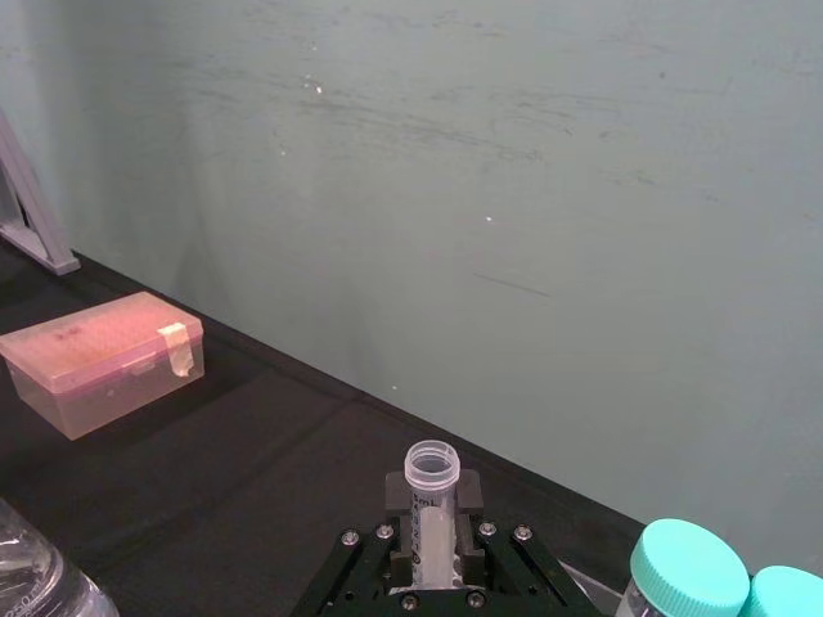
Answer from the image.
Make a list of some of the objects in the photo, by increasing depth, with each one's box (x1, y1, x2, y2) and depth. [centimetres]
- bottle with turquoise cap: [616, 519, 750, 617], 16.3 cm
- pink pipette tip box: [0, 292, 204, 440], 34.3 cm

